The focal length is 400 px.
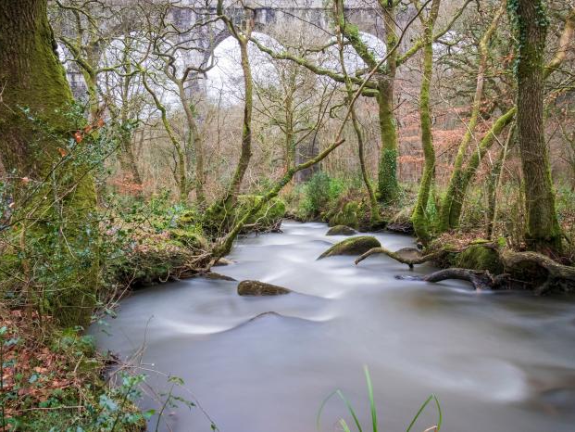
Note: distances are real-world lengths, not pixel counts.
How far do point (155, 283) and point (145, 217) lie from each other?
155 inches

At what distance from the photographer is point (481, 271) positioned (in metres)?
7.08

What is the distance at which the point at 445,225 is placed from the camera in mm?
9365

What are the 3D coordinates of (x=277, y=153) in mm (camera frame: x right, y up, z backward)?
(-610, 3795, -24475)

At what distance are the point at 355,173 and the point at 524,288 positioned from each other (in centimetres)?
1221

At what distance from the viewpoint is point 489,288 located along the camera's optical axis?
22.6ft

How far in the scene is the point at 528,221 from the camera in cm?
650

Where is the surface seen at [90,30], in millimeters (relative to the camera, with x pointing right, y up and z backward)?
(-5235, 4933, -10834)

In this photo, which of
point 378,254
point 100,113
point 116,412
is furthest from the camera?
point 378,254

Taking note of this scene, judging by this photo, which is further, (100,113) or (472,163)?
(472,163)

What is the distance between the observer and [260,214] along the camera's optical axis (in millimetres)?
14692

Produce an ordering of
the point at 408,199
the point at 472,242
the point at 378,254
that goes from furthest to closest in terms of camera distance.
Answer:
the point at 408,199
the point at 378,254
the point at 472,242

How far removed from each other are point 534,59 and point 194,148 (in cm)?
1105

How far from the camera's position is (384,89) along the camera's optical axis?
15.2 m

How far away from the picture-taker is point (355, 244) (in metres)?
10.1

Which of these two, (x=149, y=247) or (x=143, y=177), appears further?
(x=143, y=177)

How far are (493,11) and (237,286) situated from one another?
29.2 ft

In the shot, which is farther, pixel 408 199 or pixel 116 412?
pixel 408 199

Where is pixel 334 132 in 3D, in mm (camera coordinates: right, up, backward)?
(2533, 4483, -21491)

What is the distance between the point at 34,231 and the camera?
134 inches

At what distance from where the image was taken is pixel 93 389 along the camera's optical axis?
3.12 m

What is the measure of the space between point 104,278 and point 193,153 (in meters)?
12.2

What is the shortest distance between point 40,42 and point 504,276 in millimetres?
7144
